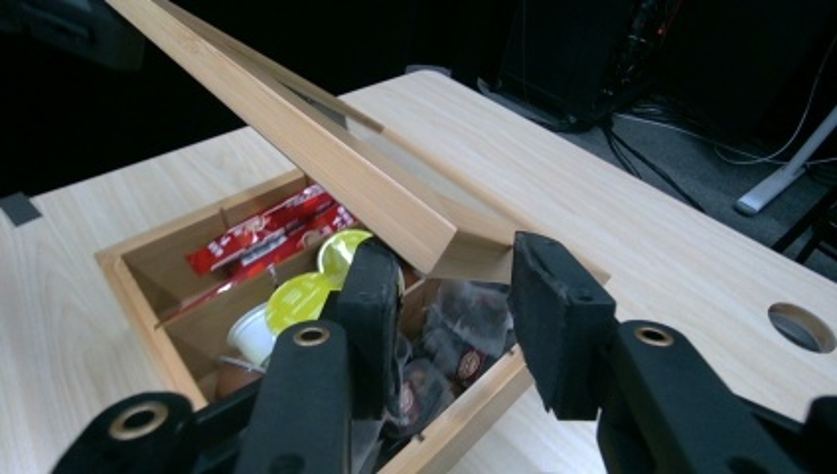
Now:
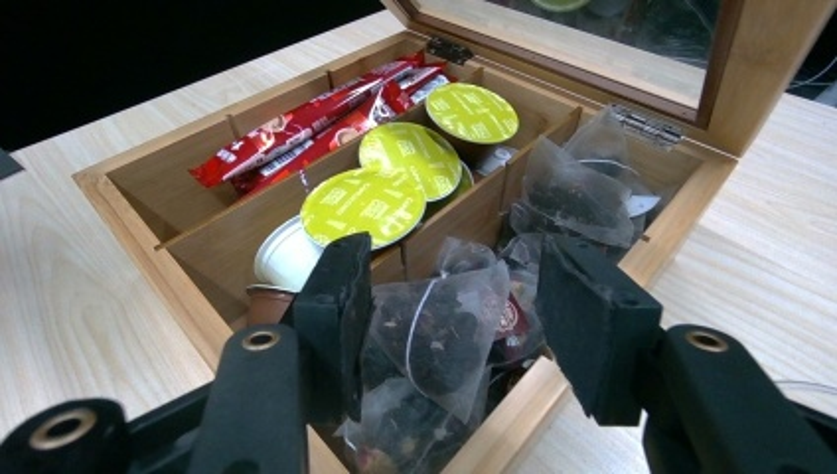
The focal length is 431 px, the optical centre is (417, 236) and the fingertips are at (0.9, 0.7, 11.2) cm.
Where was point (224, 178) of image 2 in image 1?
[212, 268]
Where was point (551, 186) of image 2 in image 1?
[456, 300]
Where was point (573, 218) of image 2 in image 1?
[468, 328]
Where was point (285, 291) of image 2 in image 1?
[247, 365]
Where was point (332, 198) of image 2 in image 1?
[291, 298]
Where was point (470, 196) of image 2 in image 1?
[410, 293]
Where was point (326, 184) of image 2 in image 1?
[289, 284]
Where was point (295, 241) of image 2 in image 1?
[260, 323]
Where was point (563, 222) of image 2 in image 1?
[460, 330]
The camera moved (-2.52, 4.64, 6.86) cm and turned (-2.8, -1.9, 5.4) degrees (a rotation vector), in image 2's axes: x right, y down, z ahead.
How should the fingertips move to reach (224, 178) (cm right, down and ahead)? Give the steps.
In image 1: (212, 268)
Lens distortion: small
Without the rotation = (212, 268) rotated by (2.8, 1.9, -5.4) degrees = (233, 265)
Disparity in y = 265 - 178 = 87 px
Pixels from centre = 265 - 236 = 29 px
Depth = (focal length * move down - pixels from centre * move ahead) / disparity = (431 * 4.64 - 29 * 6.86) / 87 = (1999.84 - 198.94) / 87 = 1800.9 / 87 = 20.7 cm
Right of the camera = (x - centre x) * depth / focal length = (224 - 417) * 20.7 / 431 = -9.3 cm
Down from the camera = (y - centre y) * depth / focal length = (178 - 236) * 20.7 / 431 = -2.8 cm
From the fingertips = (right, down, depth) - fingertips = (-9.3, -2.8, 20.7) - (0.9, 0.7, 11.2) = (-10.2, -3.5, 9.5) cm
Is that point where the fingertips would close? no
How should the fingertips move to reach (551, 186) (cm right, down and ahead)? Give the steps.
In image 1: (456, 300)
Lens distortion: small
Without the rotation = (456, 300) rotated by (2.8, 1.9, -5.4) degrees = (475, 274)
Disparity in y = 274 - 186 = 88 px
Pixels from centre = 274 - 236 = 38 px
Depth = (focal length * move down - pixels from centre * move ahead) / disparity = (431 * 4.64 - 38 * 6.86) / 88 = (1999.84 - 260.68) / 88 = 1739.16 / 88 = 19.8 cm
Right of the camera = (x - centre x) * depth / focal length = (551 - 417) * 19.8 / 431 = 6.2 cm
Down from the camera = (y - centre y) * depth / focal length = (186 - 236) * 19.8 / 431 = -2.3 cm
From the fingertips = (right, down, depth) - fingertips = (6.2, -2.3, 19.8) - (0.9, 0.7, 11.2) = (5.3, -3.0, 8.6) cm
Is that point where the fingertips would close? no
